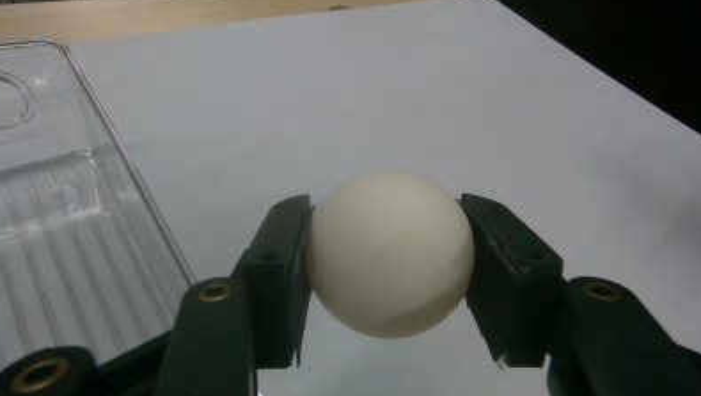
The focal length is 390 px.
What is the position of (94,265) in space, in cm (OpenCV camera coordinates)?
(-13.0, 3.4, 19.4)

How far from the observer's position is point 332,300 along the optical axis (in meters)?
0.08

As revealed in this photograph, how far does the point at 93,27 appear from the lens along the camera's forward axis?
33.6 centimetres

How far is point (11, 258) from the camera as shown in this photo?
18.5 cm

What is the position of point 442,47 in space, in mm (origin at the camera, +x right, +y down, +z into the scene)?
(104, -171, 438)

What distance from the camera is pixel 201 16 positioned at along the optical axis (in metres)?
0.39

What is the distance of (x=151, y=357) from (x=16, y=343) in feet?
0.50

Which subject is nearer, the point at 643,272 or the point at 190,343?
the point at 190,343

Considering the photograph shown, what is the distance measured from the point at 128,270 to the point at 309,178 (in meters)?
0.12

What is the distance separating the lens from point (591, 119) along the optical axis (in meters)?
0.42

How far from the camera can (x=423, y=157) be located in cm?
31.1

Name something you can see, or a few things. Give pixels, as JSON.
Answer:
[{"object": "cream-white ball", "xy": [387, 254]}]

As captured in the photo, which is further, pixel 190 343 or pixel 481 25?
pixel 481 25

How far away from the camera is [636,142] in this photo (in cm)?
41.5

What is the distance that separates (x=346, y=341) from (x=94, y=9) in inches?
14.68

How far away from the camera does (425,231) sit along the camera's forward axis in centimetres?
6.8

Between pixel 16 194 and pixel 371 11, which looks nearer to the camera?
pixel 16 194

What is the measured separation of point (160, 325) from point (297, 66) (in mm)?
245
